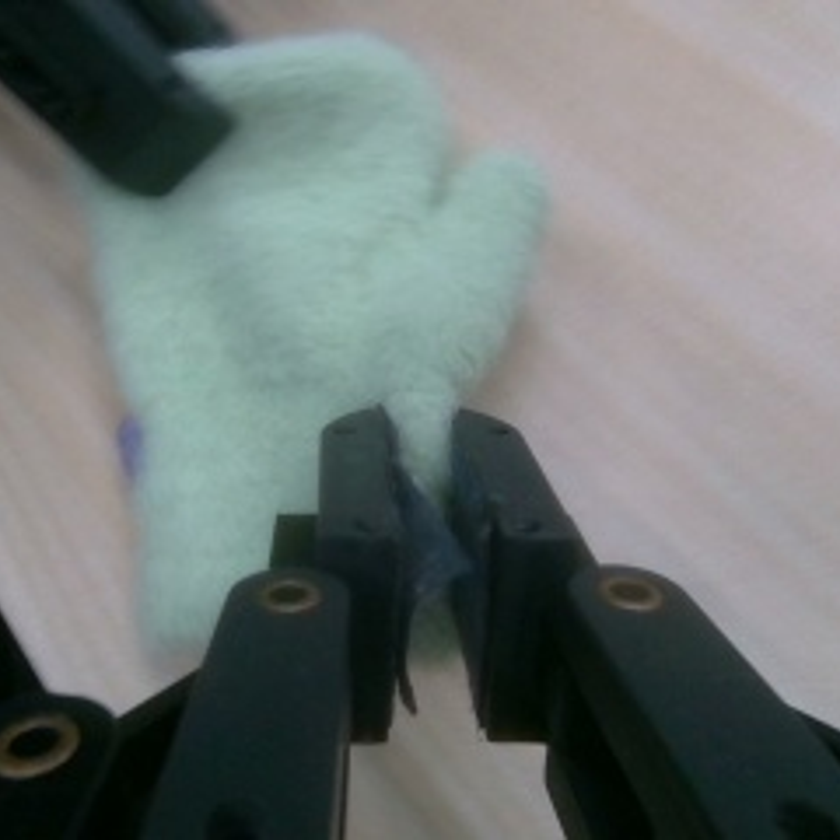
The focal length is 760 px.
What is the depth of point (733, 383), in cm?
13.9
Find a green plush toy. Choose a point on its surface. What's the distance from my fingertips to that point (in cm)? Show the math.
Where the fingertips would meet: pixel (401, 464), depth ~ 11.2 cm
Green plush toy: pixel (309, 285), depth ~ 10.8 cm
Forward = object depth - fingertip depth = 10.8 - 11.2 = -0.4 cm
Right of the fingertips ~ -1.3 cm
Down from the fingertips ~ -2.6 cm
Total distance = sqrt(forward**2 + right**2 + down**2) = sqrt((-0.4)**2 + (-1.3)**2 + (-2.6)**2) = 2.9 cm
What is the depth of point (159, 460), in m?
0.10
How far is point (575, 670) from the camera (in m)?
0.07
